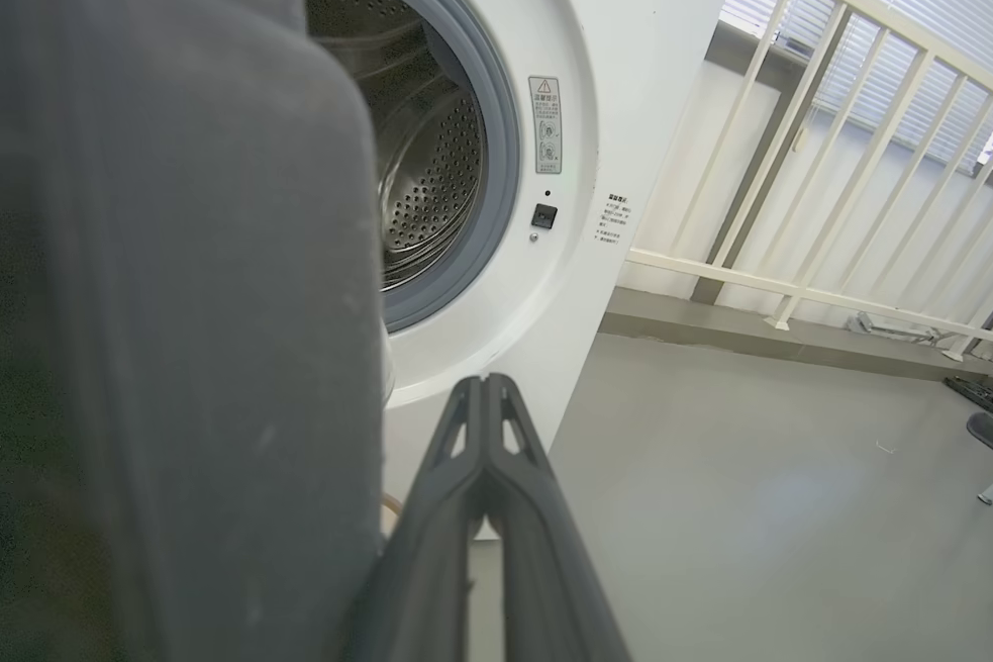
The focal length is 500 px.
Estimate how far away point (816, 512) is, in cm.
90.5
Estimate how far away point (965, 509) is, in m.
1.036
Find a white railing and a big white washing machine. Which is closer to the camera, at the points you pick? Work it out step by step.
White railing: at (959, 231), depth ≈ 152.6 cm
Big white washing machine: at (519, 53), depth ≈ 39.7 cm
Comparison: 39.7 < 152.6
Closer: big white washing machine
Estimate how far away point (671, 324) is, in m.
1.456
